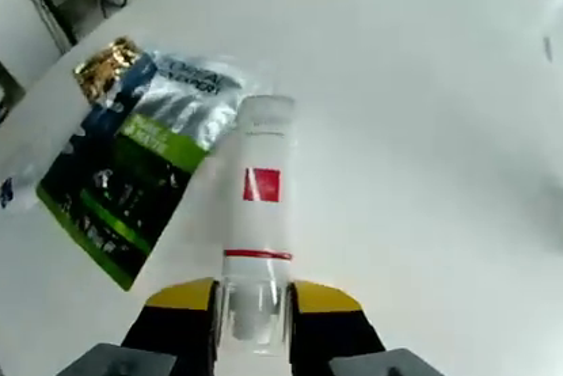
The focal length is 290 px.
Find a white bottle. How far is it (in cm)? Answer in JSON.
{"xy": [257, 257], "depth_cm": 10.2}
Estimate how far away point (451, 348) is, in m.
0.10
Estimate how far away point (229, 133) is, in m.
0.17
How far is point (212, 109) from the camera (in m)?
0.18
